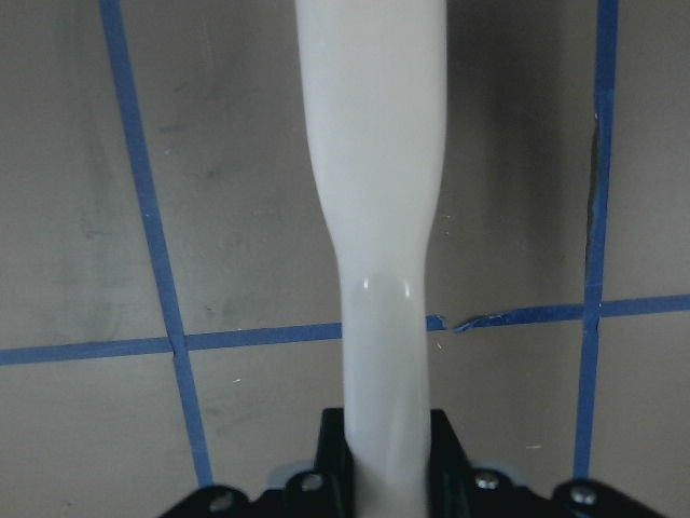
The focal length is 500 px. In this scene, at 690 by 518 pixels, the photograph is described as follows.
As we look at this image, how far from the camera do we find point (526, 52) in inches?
9.48

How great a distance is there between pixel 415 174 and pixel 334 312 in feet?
0.53

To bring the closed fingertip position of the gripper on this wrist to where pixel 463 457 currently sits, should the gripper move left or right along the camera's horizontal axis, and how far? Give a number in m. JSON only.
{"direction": "right", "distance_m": 0.018}

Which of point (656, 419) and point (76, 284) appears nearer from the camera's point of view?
point (76, 284)

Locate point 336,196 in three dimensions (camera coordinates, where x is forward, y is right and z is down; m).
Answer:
(0.140, -0.004, -0.017)

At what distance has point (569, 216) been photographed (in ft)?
0.87

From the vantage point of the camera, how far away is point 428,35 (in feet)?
0.44

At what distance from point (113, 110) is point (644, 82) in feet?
0.87

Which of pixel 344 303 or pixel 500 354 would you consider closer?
pixel 344 303

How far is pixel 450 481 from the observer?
0.398 ft

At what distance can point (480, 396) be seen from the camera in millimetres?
301

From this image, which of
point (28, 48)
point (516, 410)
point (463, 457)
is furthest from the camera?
point (516, 410)

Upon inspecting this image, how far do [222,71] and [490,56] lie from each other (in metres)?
0.13

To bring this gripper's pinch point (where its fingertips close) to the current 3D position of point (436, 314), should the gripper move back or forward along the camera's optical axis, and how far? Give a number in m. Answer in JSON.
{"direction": "forward", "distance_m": 0.126}

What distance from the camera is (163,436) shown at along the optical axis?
1.022 ft

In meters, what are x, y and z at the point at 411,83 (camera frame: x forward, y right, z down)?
(0.133, 0.016, -0.046)

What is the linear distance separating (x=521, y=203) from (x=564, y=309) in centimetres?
6.8

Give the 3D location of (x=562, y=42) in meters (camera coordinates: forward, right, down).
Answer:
(0.239, 0.101, -0.102)

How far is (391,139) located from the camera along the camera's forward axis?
13.4 cm

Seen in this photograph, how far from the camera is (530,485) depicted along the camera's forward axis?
321 mm

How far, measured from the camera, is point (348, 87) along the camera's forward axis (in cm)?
13.3

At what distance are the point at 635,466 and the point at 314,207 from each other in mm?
262

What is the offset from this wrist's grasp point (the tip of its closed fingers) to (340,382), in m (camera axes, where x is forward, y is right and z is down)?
(0.140, -0.018, 0.016)

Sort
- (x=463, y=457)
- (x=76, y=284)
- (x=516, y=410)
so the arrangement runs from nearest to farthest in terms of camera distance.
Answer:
(x=463, y=457), (x=76, y=284), (x=516, y=410)

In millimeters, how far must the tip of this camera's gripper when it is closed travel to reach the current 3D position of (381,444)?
26

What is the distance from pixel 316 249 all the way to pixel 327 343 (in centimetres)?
5.7

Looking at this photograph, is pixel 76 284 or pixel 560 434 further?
pixel 560 434
